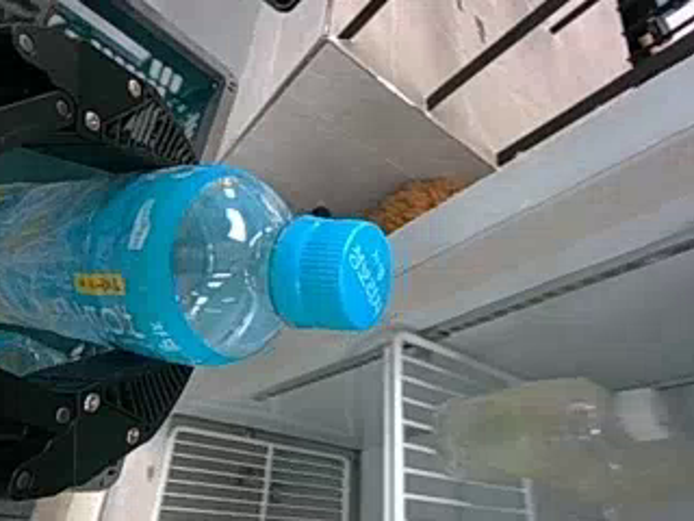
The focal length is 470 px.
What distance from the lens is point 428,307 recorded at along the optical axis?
367 mm

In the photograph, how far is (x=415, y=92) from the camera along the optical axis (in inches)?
45.61

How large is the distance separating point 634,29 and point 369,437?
175.73 inches

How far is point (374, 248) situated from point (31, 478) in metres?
0.106

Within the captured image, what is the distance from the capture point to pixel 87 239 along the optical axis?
0.479 ft

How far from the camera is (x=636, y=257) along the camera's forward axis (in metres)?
0.291

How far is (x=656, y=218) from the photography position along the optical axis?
26.0 centimetres

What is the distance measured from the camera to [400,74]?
113.8 centimetres

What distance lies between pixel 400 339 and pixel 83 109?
29.8 cm

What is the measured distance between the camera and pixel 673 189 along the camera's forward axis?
0.789 ft

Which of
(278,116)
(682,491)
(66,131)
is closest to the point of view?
(66,131)

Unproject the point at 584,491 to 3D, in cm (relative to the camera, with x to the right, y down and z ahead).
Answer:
(19.7, 19.2, 38.7)

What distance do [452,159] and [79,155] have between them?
3.909 feet

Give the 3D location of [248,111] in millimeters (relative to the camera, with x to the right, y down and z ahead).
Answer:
(-259, -391, 1236)

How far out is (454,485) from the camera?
370mm

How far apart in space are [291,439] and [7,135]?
761mm

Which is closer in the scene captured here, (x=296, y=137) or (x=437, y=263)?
(x=437, y=263)

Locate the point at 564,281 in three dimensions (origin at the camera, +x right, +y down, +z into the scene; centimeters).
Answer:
(14.9, 1.4, 32.0)

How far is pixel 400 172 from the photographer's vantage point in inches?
51.19

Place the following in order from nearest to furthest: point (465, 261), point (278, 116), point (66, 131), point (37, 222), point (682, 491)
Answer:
point (66, 131) → point (37, 222) → point (465, 261) → point (682, 491) → point (278, 116)

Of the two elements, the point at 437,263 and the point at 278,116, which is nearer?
the point at 437,263

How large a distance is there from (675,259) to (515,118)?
54.03 inches
